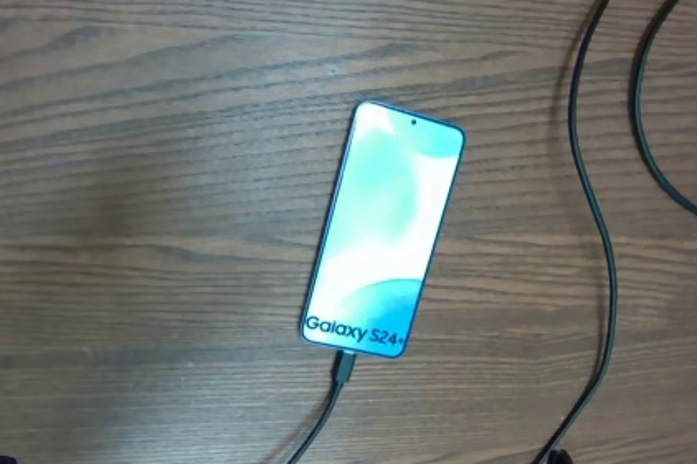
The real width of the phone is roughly 0.074 m.
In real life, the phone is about 0.158 m long.
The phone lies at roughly 0.340 m from the camera.
